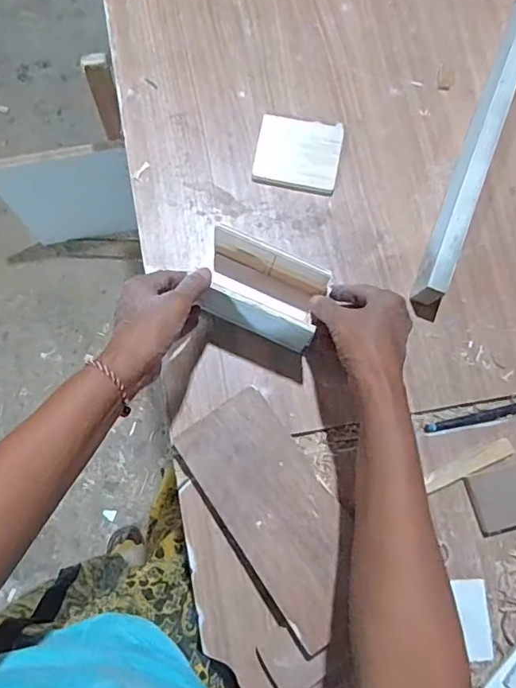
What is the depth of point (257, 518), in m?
0.449
